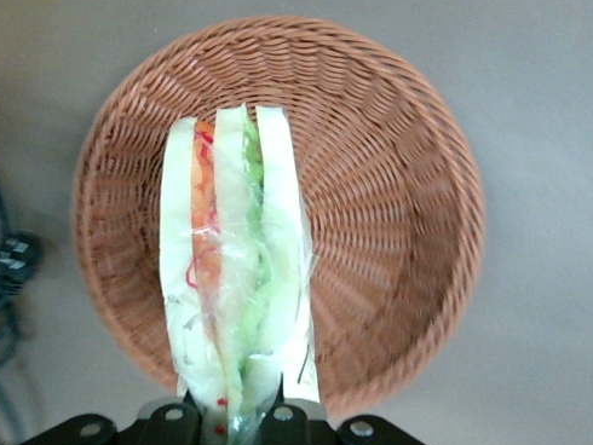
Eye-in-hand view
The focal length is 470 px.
the sandwich at (x=232, y=290) z distance from camera (centimeters): 13.2
Euclidean distance the spot at pixel (x=499, y=91) to the sandwich at (x=232, y=290) (centimeters): 30.3
viewer distance to the spot at pixel (x=154, y=69) (centimeters): 31.8
3D distance between the spot at pixel (x=496, y=29) and the spot at pixel (x=202, y=173) (centimeters): 29.4
measured depth of the spot at pixel (x=202, y=173) (centimeters): 14.9
